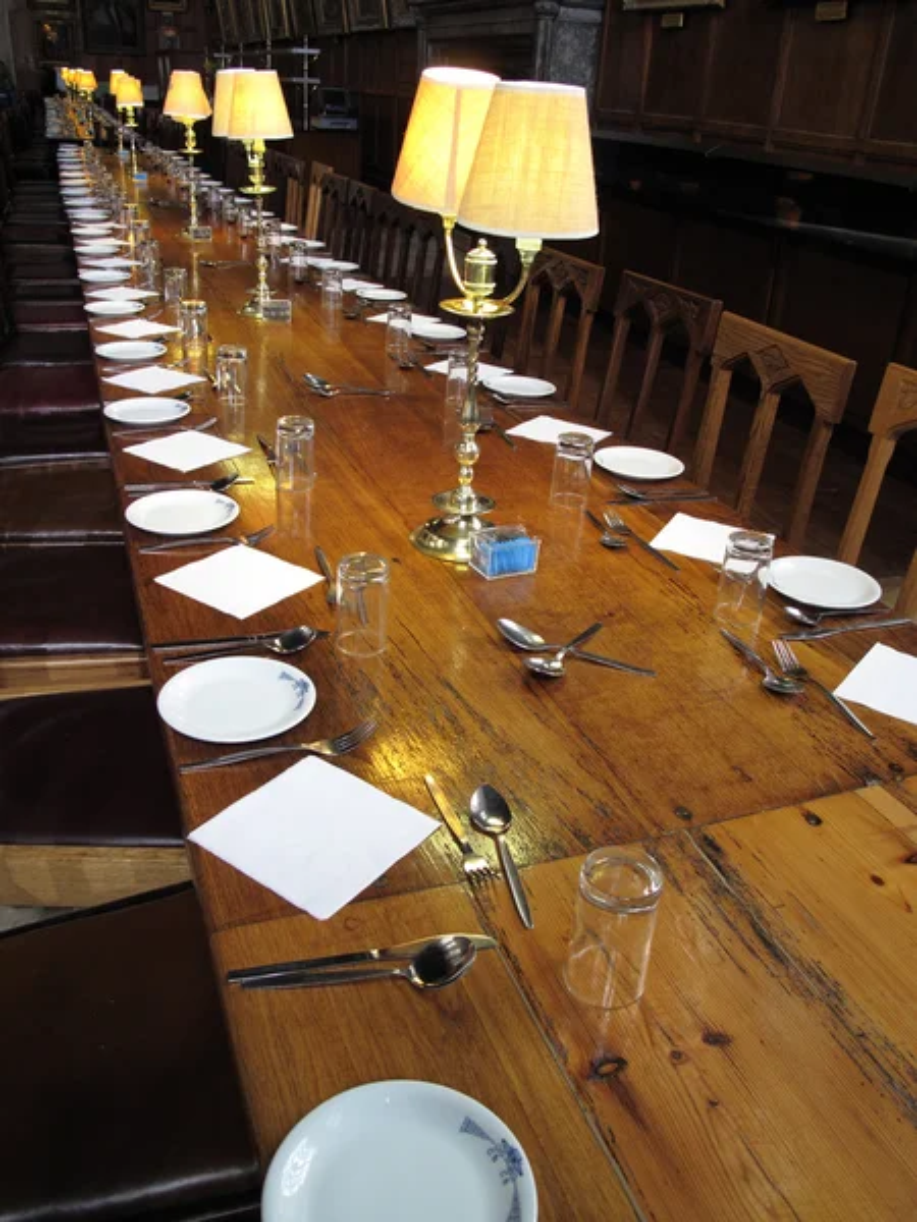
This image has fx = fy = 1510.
**Question:** Along its longest axis, how long is the white folded napkin seen at (x=314, y=836)? Round it.
**Answer:** about 0.2 meters

**Question:** Where along the depth axis is the plate with blue crest seen at (x=400, y=1161), counting from the camera? Round it.
**Answer:** about 1.0 meters

**Question:** So how far away from us is the white folded napkin seen at (x=314, y=836) in this picture? Round it.
**Answer:** about 1.3 meters

**Question:** Looking at this picture, how long is the table lamp seen at (x=490, y=194)? Round it.
**Answer:** about 0.5 meters

**Question:** Which is physically bigger? the plate with blue crest seen at (x=400, y=1161) or the table knife seen at (x=353, y=958)
**Answer:** the table knife

